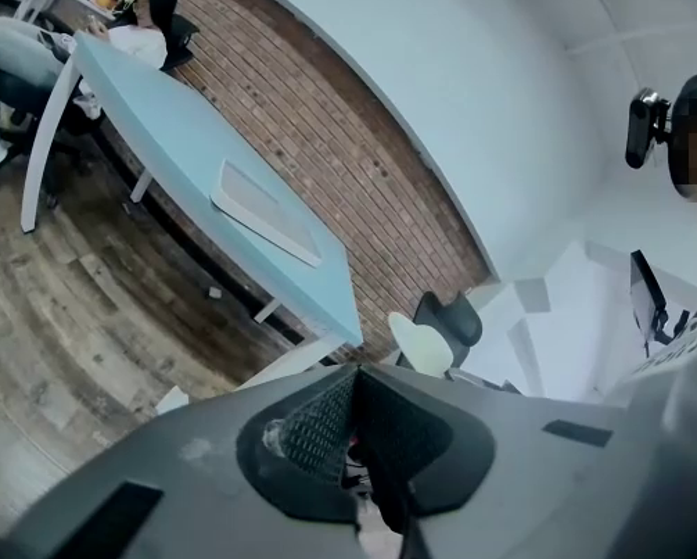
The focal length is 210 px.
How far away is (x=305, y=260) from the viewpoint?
51.7 centimetres

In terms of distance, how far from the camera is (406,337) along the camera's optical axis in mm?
281

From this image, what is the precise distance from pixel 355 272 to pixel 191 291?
96.8cm

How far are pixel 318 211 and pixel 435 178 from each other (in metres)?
0.725

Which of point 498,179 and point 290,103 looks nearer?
point 290,103

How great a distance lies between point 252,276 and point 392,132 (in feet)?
3.499

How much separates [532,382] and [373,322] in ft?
8.587

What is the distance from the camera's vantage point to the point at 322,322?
1.546 ft

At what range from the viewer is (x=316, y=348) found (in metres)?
0.525

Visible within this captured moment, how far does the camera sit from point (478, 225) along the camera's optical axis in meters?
1.106

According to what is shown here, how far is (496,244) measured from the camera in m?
1.173

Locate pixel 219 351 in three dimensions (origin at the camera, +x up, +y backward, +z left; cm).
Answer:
(-37.5, -95.4, 65.2)

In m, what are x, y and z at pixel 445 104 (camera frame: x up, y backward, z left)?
(0.888, -0.802, -0.497)

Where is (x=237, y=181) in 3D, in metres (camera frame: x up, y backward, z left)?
(0.241, -0.454, 0.278)

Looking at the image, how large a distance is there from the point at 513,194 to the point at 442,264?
0.649 metres

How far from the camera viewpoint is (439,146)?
2.955ft

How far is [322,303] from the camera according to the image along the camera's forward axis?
0.463 m

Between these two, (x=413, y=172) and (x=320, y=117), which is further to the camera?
(x=413, y=172)

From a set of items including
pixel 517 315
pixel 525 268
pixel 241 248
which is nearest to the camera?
pixel 241 248

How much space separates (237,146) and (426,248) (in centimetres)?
117.9

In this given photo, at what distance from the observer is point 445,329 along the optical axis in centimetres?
95.5

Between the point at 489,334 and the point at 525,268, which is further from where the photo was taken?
the point at 489,334

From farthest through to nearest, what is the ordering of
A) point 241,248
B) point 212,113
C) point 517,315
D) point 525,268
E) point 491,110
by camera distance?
point 517,315, point 525,268, point 491,110, point 212,113, point 241,248
